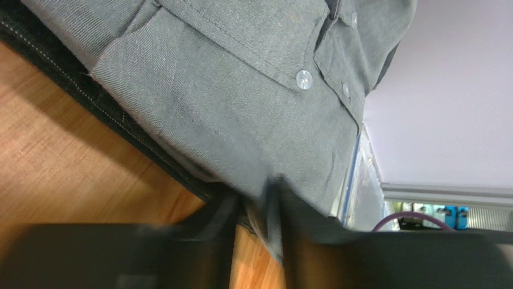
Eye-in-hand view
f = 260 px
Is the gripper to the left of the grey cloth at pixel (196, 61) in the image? no
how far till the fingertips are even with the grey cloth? roughly 0.8 in
